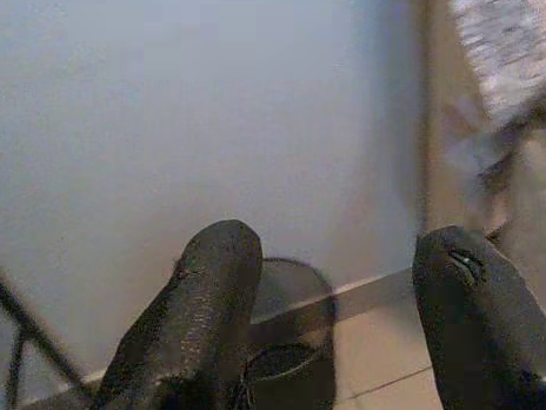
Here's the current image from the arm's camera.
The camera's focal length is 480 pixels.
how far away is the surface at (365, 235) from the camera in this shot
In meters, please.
0.909 m
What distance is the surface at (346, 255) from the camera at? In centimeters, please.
92.2 cm
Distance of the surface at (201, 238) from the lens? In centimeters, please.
9.2 cm
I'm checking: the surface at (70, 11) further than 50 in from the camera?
no
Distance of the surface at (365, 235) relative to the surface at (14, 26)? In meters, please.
0.639 m
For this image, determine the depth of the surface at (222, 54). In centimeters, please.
71.1 cm
